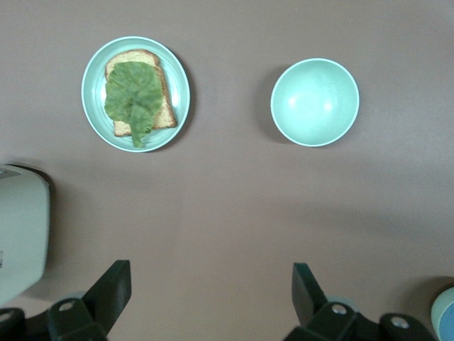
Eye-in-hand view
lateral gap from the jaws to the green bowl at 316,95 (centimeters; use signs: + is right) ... +15.8
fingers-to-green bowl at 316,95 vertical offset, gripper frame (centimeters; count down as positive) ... -16.8
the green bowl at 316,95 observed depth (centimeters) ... 46.9
